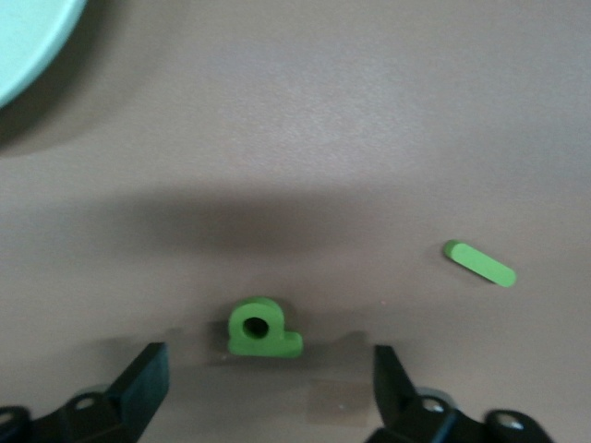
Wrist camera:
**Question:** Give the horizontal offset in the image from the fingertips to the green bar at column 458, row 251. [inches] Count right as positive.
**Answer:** +3

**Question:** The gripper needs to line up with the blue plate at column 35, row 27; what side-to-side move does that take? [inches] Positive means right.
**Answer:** -3

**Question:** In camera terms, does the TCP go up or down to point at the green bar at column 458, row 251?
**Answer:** up

